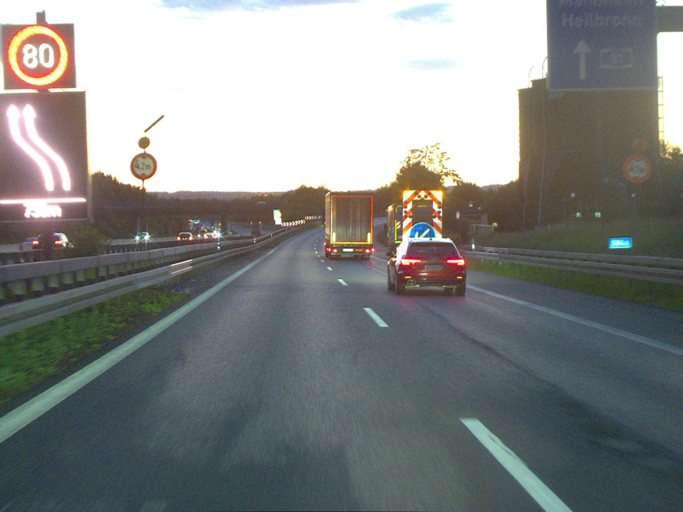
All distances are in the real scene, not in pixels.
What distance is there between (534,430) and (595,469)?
5.93 feet

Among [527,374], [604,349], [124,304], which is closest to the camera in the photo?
[527,374]

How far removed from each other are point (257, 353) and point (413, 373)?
330 centimetres

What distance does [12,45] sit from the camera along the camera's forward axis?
2731 cm

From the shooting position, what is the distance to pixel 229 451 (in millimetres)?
10267

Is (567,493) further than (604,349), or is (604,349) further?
(604,349)

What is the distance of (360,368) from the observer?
16.9 m

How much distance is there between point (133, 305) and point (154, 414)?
15529mm

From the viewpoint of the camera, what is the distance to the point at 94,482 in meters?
9.09

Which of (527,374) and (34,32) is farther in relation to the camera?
(34,32)

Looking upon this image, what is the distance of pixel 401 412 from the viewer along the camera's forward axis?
12.7 metres

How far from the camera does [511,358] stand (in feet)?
60.4

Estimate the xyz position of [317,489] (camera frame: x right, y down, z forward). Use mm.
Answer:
(-144, 1402, 8848)

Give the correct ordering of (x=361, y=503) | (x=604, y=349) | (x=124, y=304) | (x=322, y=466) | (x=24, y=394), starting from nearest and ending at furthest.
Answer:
1. (x=361, y=503)
2. (x=322, y=466)
3. (x=24, y=394)
4. (x=604, y=349)
5. (x=124, y=304)

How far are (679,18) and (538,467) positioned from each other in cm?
3183

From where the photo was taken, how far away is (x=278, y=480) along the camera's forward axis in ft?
30.0

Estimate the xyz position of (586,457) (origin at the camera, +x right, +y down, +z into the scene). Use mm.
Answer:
(1719, 1404, 10309)

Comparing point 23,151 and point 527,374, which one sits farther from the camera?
point 23,151

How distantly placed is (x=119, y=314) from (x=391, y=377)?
10685 mm

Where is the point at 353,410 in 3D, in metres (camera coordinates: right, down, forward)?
(0.10, 1.35, 12.88)

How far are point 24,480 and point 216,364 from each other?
326 inches

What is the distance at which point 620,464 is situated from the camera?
32.8 ft

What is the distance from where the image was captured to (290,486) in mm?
8992
